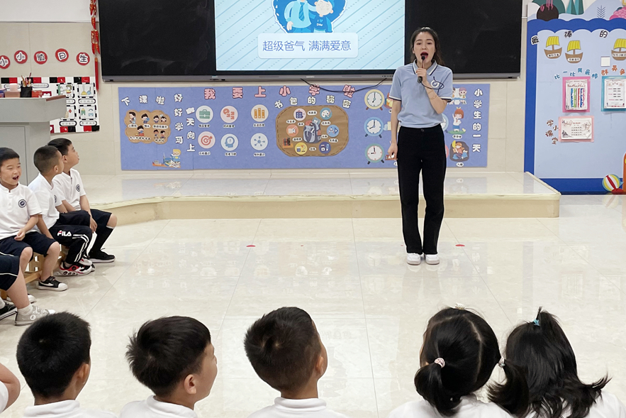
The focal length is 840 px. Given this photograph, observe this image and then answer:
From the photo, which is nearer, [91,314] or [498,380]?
[498,380]

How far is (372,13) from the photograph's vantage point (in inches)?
302

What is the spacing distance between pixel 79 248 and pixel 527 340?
11.9 feet

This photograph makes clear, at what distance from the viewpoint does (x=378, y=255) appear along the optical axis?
562 centimetres

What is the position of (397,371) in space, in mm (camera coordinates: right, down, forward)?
(363, 698, 3627)

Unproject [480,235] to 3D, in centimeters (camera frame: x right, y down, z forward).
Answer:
(124, 19, 621)

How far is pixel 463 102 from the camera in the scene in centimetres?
781

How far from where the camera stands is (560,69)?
25.4 feet

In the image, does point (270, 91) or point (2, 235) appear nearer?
point (2, 235)

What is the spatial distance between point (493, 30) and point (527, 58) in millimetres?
415

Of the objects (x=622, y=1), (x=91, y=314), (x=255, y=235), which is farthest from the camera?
(x=622, y=1)

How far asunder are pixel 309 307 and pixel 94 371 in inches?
49.7

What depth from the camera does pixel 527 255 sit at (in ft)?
18.3

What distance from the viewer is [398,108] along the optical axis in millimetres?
5461

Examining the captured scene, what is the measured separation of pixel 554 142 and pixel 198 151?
3368 mm

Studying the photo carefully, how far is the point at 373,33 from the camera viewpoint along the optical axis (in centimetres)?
771

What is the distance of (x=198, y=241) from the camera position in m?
6.09

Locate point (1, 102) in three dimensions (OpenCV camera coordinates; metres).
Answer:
(-2.49, -0.85, 6.68)

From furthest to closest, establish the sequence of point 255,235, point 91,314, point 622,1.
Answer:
point 622,1 > point 255,235 > point 91,314

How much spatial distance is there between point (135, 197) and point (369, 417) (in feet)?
13.4

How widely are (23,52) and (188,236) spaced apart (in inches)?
114

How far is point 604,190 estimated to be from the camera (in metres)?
7.93

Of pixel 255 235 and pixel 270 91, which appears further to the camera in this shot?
pixel 270 91
